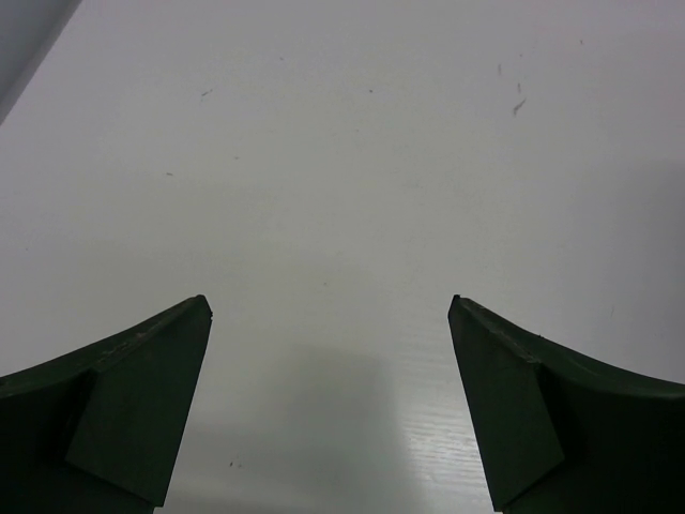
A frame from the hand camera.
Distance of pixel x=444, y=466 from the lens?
199 mm.
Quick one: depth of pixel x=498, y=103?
309 mm.
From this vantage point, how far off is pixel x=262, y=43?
326 mm.
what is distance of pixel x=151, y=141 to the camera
277 mm.
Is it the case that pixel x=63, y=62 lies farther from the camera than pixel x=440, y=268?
Yep.
